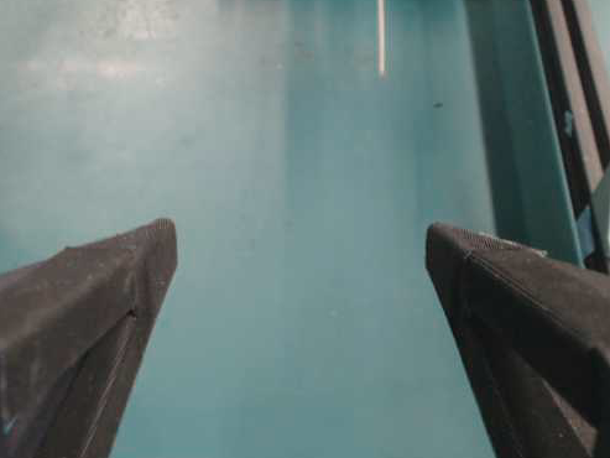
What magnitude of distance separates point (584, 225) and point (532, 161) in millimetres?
59

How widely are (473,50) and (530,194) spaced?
0.298 feet

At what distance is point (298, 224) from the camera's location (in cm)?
32.9

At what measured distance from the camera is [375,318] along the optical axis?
306 mm

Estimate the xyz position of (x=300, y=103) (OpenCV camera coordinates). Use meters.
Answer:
(-0.002, -0.059, 0.369)

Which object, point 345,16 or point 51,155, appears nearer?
point 51,155

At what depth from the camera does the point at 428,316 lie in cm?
30.8

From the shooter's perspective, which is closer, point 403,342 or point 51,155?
point 403,342

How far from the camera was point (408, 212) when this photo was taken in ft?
1.10

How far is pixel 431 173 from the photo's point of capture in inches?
13.68

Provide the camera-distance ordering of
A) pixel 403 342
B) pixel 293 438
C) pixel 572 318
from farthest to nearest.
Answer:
1. pixel 403 342
2. pixel 293 438
3. pixel 572 318

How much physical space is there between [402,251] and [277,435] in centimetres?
9.2

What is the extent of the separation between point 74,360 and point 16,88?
0.952 feet

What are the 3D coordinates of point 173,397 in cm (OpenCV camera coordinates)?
(-4.7, 6.1, 28.4)

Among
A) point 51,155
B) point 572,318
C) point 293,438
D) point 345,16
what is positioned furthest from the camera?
point 345,16

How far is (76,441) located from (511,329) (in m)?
0.07

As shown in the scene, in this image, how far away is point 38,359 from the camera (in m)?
0.09

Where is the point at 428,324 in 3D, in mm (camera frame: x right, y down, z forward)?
(47, 37, 305)

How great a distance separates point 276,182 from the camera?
13.44 inches

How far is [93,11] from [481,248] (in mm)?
316

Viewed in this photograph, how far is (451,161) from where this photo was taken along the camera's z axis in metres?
0.35

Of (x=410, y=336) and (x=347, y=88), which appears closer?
(x=410, y=336)

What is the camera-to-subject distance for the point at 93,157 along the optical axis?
34.4cm
